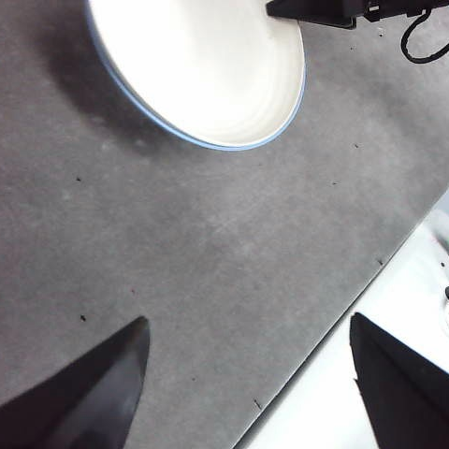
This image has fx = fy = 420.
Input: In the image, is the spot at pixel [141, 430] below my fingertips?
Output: Yes.
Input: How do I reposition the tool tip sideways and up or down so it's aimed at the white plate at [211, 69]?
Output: 0.038 meters left and 0.068 meters up, roughly.
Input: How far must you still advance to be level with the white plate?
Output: It's 0.319 meters.
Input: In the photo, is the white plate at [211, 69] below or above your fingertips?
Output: In the photo, the white plate at [211, 69] is above the fingertips.
